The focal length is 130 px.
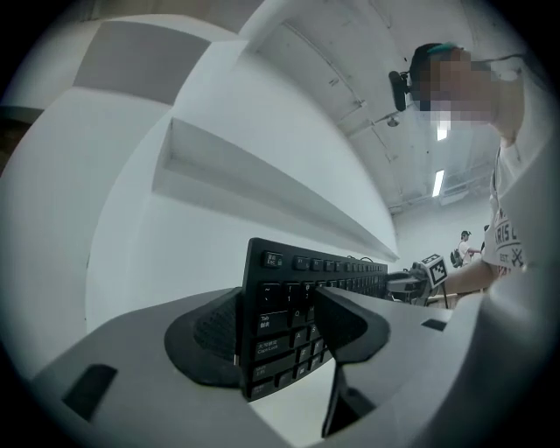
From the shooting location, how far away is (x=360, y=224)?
0.89 metres

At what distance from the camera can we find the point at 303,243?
664 mm

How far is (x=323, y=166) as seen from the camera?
27.58 inches

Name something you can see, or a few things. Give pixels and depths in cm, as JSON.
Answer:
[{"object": "long white shelf", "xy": [262, 188], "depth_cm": 55.2}]

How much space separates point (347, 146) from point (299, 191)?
1.58 m

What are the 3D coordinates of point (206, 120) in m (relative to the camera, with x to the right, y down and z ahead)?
(-0.211, -0.292, 0.291)

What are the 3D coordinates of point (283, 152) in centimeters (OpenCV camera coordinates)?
(1.1, -27.4, 48.1)

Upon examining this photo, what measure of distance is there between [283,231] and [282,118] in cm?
56.3

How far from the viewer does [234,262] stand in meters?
0.42

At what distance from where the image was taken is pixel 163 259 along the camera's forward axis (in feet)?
0.92

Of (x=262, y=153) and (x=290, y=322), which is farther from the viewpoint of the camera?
(x=262, y=153)

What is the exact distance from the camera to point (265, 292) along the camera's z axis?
0.304 feet

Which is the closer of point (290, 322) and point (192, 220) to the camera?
point (290, 322)

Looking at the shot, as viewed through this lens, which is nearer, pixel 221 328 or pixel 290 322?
pixel 221 328

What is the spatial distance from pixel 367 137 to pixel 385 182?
1423 millimetres

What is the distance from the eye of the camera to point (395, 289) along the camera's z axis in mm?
254

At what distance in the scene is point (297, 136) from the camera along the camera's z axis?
597 millimetres

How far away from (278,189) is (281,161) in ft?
0.41
